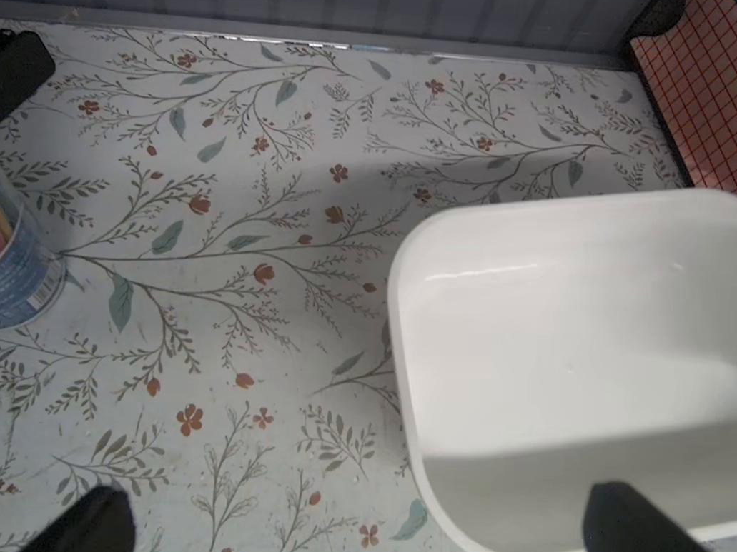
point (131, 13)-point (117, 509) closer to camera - Point (117, 509).
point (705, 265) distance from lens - 326 millimeters.
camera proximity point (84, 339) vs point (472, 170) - Point (84, 339).
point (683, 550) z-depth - 78 millimeters.
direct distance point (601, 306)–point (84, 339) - 338 millimeters.
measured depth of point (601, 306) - 321 millimeters.
